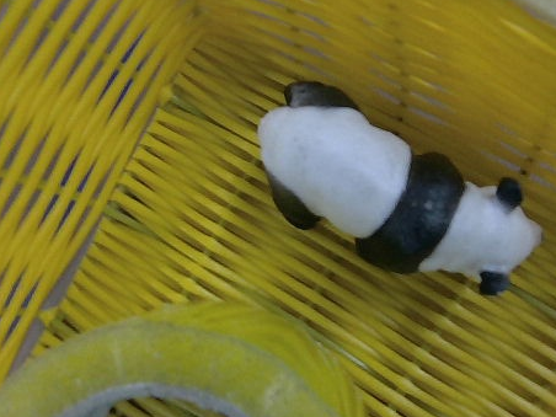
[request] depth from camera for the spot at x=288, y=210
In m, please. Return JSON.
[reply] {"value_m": 0.168}
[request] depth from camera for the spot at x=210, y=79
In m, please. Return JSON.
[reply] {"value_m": 0.200}
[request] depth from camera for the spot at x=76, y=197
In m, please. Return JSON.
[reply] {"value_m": 0.193}
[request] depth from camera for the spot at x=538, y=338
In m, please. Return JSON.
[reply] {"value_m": 0.176}
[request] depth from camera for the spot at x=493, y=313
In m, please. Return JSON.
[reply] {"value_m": 0.177}
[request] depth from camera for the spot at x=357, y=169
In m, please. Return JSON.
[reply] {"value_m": 0.145}
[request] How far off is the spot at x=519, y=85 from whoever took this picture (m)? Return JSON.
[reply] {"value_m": 0.143}
